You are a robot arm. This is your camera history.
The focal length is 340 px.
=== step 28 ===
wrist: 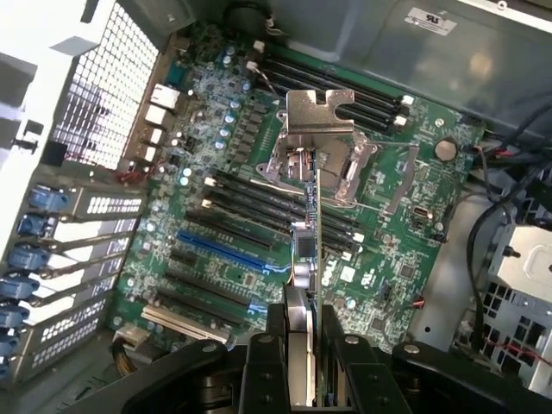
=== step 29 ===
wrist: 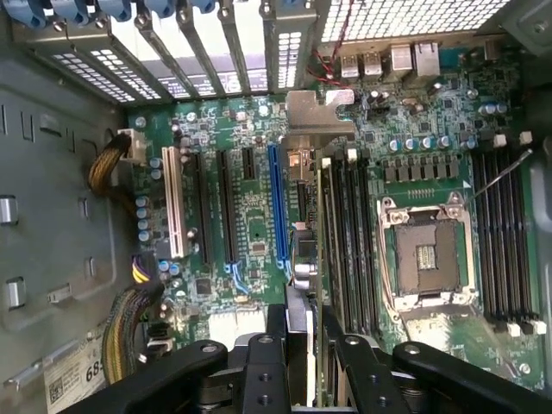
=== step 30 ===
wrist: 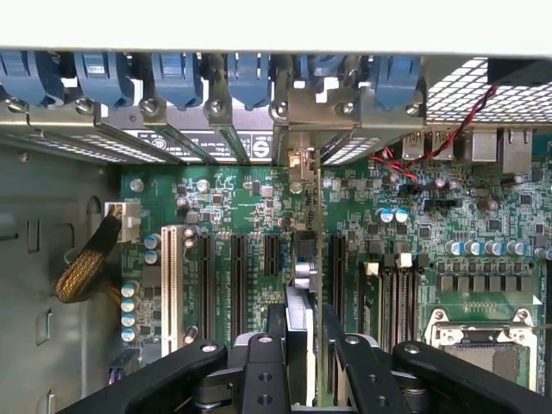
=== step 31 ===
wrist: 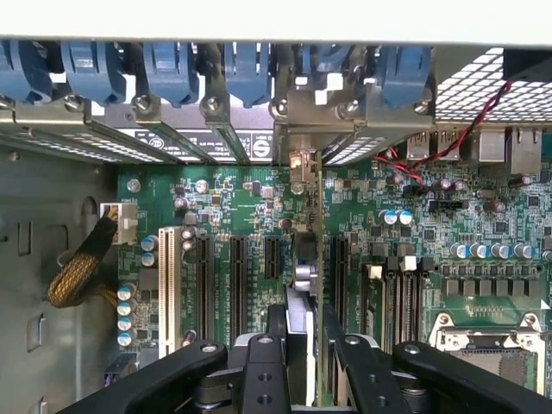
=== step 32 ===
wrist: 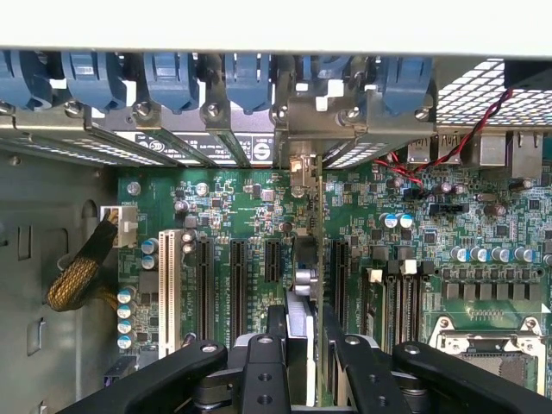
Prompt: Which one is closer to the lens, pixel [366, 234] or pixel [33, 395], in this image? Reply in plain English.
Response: When pixel [366, 234] and pixel [33, 395] are compared by distance to the camera, the closer is pixel [33, 395].

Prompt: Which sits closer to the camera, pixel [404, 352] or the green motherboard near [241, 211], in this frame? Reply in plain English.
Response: Measured from the camera, the closer of pixel [404, 352] and the green motherboard near [241, 211] is pixel [404, 352].

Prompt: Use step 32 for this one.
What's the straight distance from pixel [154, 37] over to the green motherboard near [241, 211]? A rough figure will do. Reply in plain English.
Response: The Euclidean distance from pixel [154, 37] to the green motherboard near [241, 211] measures 16 centimetres.

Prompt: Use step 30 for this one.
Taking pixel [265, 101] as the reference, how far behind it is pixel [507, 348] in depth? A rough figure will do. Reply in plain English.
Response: Pixel [507, 348] is farther from the camera than pixel [265, 101] by 12 centimetres.

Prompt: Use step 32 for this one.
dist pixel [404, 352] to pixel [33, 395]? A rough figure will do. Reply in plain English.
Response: Pixel [404, 352] and pixel [33, 395] are 16 centimetres apart.

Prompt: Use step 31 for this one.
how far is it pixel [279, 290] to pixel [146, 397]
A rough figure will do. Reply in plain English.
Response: The segment joining pixel [279, 290] and pixel [146, 397] has a length of 14 centimetres.

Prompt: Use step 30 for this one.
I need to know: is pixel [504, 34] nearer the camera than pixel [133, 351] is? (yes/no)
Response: yes

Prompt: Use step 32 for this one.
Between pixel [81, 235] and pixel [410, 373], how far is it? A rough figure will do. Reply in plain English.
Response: From pixel [410, 373] to pixel [81, 235] it is 17 centimetres.

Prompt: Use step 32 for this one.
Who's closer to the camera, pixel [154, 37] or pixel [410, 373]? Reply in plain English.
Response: Between pixel [154, 37] and pixel [410, 373], the one more in the foreground is pixel [154, 37].

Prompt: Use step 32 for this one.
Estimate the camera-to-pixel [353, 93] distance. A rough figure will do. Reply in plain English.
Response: Pixel [353, 93] lies at roughly 10 centimetres from the camera.

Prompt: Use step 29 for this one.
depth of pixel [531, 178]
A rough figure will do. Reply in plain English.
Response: From the lens, pixel [531, 178] is about 27 centimetres away.

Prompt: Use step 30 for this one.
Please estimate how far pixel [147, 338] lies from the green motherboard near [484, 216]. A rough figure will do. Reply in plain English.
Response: As the crow flies, pixel [147, 338] to the green motherboard near [484, 216] is 23 centimetres.

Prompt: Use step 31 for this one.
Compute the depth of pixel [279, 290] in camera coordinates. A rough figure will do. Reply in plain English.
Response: The distance between the lens and pixel [279, 290] is 21 centimetres.

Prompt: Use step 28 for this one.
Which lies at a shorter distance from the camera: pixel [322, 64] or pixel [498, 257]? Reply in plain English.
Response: Between pixel [322, 64] and pixel [498, 257], the one closer to the camera is pixel [498, 257].

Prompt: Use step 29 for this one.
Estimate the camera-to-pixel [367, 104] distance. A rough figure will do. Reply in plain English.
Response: In camera coordinates, pixel [367, 104] has a depth of 27 centimetres.

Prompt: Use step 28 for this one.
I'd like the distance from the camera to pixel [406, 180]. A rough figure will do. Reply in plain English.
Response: The range from the camera to pixel [406, 180] is 27 centimetres.

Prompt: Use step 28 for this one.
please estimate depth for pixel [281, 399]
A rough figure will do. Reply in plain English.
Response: From the lens, pixel [281, 399] is about 7 centimetres away.

